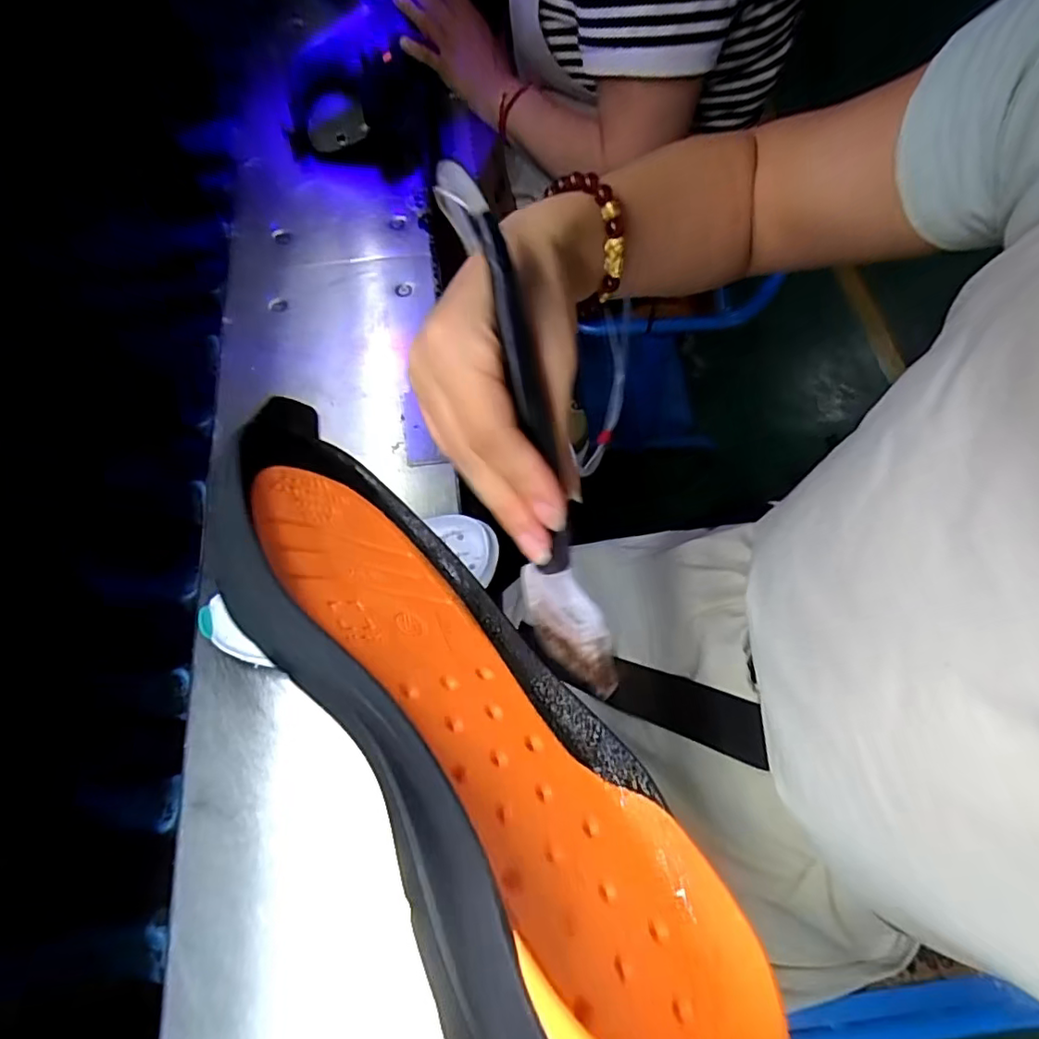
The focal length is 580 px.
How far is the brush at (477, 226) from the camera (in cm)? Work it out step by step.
Opposite edges: (452, 159), (590, 689)
Actual span across the view ≈ 20.2 cm
Apparent span = √((590 − 452)² + (689 − 159)²) = 548 px
Distance = focal length × actual span / apparent span = 580 × 20.2 / 548 = 21.4 cm
